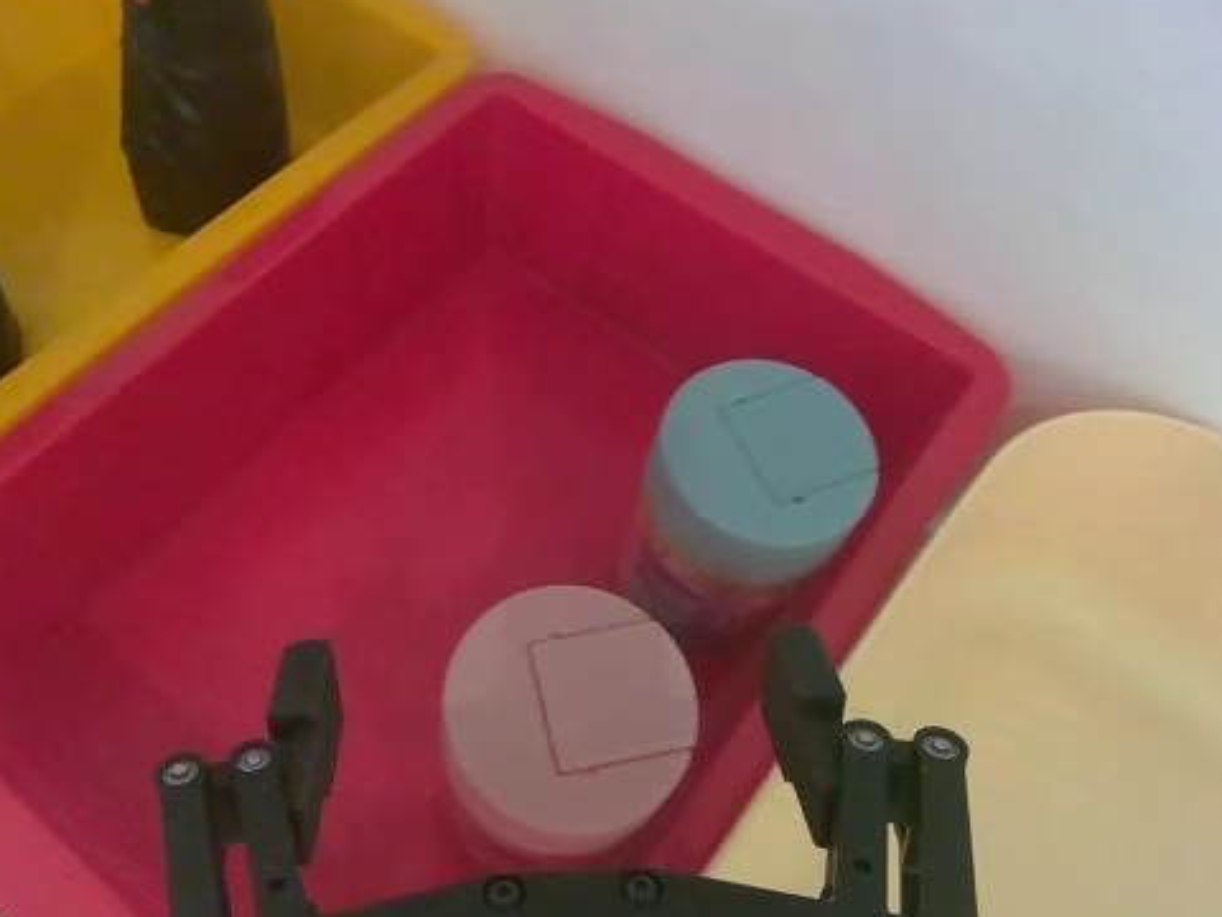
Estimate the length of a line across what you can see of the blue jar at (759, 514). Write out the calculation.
Real span ≈ 4.6 cm
Opposite edges: (659, 431), (822, 566)
Span in pixels = sqrt((822 - 659)^2 + (566 - 431)^2) = 212 px
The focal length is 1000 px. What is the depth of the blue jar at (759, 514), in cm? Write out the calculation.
Distance = focal length * real span / span in pixels = 1000 * 4.6 / 212 = 21.7 cm
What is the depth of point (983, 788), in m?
0.271
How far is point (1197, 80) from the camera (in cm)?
20.1
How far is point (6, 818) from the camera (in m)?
0.188
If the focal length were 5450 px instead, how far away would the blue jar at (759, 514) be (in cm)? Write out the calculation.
Distance = focal length * real span / span in pixels = 5450 * 4.6 / 212 = 118.3 cm
